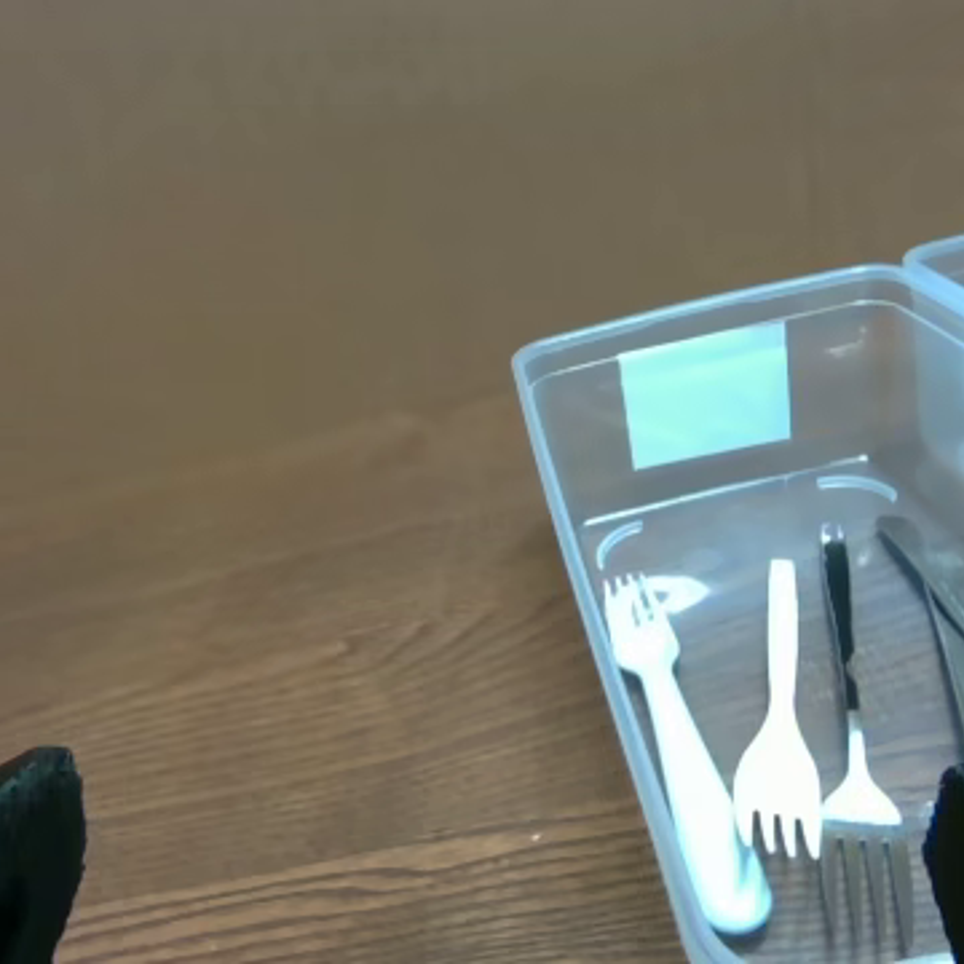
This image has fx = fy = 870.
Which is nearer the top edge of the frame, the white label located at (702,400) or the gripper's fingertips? The white label located at (702,400) is nearer the top of the frame than the gripper's fingertips.
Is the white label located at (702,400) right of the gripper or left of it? For the white label located at (702,400), it's right.
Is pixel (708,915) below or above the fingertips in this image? In the image, pixel (708,915) is below the fingertips.
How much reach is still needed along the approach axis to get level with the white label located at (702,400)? Still 32.5 centimeters.
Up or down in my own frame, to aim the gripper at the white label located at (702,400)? Move down.
